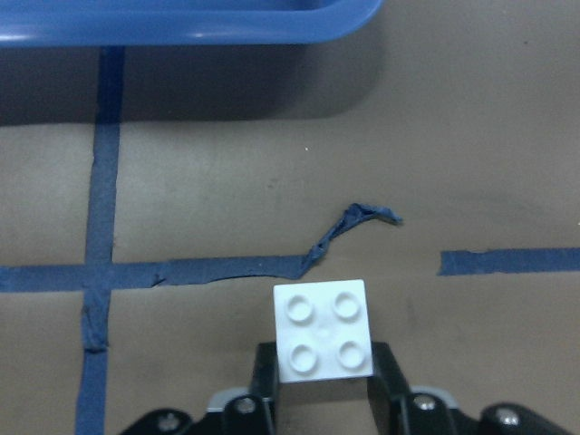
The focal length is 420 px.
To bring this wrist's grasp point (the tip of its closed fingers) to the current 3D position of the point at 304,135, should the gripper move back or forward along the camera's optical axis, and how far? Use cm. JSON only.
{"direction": "forward", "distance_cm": 2.2}

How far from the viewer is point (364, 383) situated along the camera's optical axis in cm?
16.0

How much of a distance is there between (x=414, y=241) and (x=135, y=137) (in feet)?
0.407

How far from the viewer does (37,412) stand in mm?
148

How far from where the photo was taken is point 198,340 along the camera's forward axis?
0.159 metres

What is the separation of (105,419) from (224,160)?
4.19 inches

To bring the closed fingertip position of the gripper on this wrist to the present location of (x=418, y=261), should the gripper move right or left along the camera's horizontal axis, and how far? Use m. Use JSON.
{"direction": "right", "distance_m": 0.040}

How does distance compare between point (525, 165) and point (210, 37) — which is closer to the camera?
point (210, 37)

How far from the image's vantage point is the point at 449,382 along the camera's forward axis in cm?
16.3

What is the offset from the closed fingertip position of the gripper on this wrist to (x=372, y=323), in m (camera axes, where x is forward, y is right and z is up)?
(0.006, 0.020, 0.016)

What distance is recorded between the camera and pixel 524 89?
19.9 cm

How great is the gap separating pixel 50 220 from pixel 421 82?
0.557 ft

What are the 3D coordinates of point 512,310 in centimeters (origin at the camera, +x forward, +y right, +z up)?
(17.2, 9.0, -3.8)

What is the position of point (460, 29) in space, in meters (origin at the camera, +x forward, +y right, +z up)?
(0.204, 0.082, 0.091)

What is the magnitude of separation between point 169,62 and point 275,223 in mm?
85

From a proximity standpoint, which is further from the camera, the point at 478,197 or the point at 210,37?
the point at 478,197

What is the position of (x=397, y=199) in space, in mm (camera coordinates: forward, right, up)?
(179, 45, 8)

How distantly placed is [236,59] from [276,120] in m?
0.033

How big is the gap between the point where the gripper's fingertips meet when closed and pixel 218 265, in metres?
0.056

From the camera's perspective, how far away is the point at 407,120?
0.620 ft

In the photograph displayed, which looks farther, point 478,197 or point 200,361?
point 478,197

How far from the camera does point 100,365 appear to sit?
15.4 cm

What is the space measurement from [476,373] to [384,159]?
9.4 centimetres

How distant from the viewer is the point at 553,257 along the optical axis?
179 mm

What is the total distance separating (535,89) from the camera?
19.9cm
